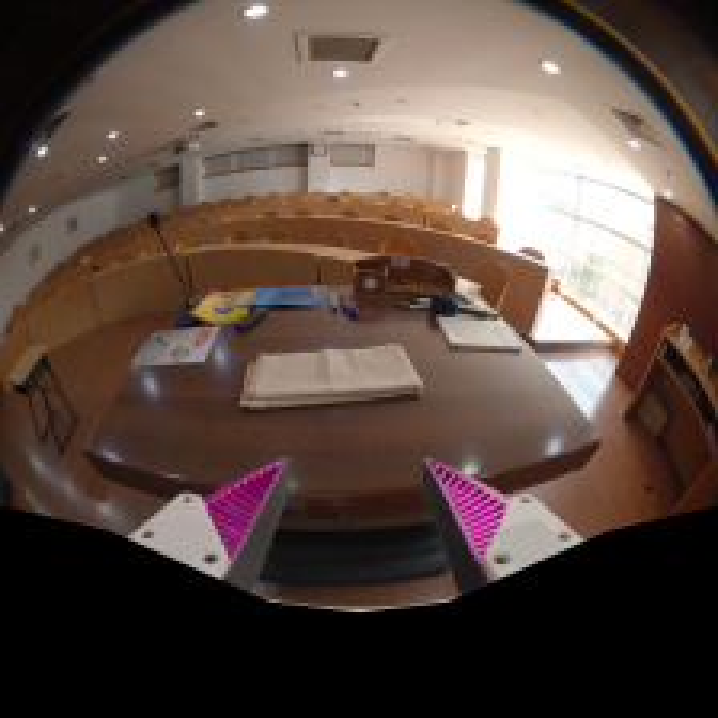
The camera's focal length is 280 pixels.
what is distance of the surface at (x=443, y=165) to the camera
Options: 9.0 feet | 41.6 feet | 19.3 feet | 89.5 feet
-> 19.3 feet
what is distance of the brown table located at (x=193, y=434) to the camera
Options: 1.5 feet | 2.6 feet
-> 1.5 feet
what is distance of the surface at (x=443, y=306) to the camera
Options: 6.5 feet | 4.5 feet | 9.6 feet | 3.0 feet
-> 3.0 feet
